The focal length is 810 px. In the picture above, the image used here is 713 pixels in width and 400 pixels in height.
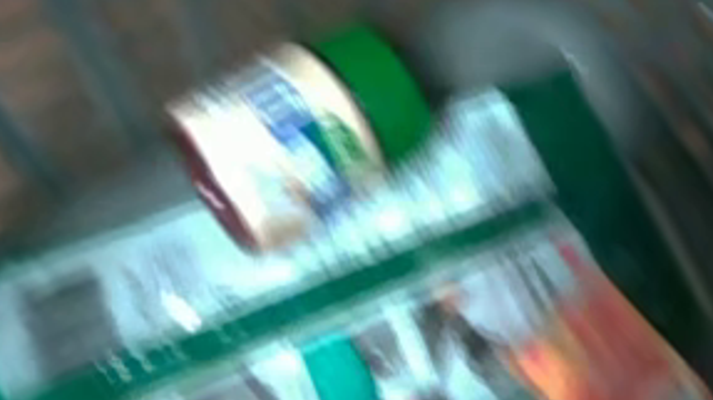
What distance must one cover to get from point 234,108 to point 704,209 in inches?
8.65

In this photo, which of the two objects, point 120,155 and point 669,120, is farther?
point 669,120

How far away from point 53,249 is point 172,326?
60 mm

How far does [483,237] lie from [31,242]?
7.53 inches

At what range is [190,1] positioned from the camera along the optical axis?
10.83 inches

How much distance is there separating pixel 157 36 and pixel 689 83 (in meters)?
0.223

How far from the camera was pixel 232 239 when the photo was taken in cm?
35.6

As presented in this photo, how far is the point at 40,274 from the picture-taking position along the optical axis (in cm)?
34.9

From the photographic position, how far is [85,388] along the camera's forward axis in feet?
1.102

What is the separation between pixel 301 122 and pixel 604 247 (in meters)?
0.155

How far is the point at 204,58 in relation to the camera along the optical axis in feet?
1.013

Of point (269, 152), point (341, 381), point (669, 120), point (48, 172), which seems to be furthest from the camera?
point (669, 120)

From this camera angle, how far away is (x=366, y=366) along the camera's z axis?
1.122 feet

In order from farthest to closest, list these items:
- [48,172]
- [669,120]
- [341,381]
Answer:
1. [669,120]
2. [341,381]
3. [48,172]

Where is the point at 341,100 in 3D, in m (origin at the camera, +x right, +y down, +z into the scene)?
(-0.005, -0.037, 0.301)

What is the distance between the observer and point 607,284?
34.6 centimetres

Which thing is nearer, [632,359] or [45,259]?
[632,359]

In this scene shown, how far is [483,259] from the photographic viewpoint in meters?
0.357

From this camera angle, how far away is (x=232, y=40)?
309 millimetres

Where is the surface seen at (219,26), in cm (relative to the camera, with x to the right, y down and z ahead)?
(-4.8, -6.3, 29.5)

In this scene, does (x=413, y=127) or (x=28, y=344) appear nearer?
(x=413, y=127)

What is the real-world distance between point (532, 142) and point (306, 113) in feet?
0.416

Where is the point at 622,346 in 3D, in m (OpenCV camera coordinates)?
(0.111, 0.061, 0.329)
